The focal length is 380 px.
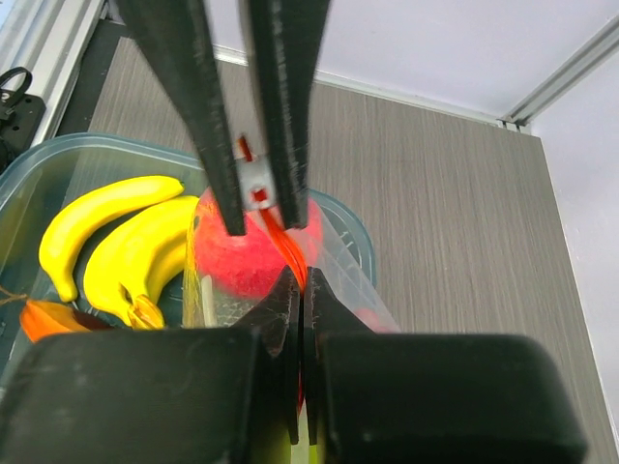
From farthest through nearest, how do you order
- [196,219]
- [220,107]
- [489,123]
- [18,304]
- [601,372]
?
1. [489,123]
2. [601,372]
3. [18,304]
4. [196,219]
5. [220,107]

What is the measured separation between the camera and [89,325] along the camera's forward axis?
1.096 feet

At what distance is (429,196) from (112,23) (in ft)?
1.71

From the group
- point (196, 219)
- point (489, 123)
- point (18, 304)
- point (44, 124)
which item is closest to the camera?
point (196, 219)

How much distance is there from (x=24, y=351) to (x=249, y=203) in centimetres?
37.0

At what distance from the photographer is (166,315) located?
0.39 metres

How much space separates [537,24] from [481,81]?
0.12 metres

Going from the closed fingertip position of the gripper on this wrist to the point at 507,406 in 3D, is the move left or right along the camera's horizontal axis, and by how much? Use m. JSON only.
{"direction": "right", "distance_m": 0.019}

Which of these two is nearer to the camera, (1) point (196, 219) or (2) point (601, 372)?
(1) point (196, 219)

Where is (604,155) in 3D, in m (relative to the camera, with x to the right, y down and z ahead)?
(0.431, -0.113, 0.552)

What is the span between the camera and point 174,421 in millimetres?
30

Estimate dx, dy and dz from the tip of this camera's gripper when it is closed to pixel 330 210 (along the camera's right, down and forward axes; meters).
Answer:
(0.024, -0.041, 0.264)

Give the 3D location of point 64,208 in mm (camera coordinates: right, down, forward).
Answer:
(-263, -25, 399)

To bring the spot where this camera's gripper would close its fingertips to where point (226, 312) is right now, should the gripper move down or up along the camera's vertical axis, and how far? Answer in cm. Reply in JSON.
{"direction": "down", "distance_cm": 2.4}

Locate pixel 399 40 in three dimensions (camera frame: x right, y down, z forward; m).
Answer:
(0.139, -0.300, 0.588)

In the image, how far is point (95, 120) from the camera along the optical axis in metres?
0.47

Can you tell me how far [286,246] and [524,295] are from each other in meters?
0.51

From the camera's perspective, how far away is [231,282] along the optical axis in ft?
0.66

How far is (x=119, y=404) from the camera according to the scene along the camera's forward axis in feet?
0.10

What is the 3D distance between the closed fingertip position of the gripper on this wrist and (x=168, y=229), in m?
0.25

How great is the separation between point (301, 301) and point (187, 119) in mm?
57

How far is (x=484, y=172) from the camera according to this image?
1.971 feet

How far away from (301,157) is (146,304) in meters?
0.25

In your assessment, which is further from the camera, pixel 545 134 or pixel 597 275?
pixel 545 134

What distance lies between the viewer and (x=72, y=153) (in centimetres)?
37.1

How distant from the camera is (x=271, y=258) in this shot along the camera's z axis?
19.9 cm

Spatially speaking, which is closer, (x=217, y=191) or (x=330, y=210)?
(x=217, y=191)
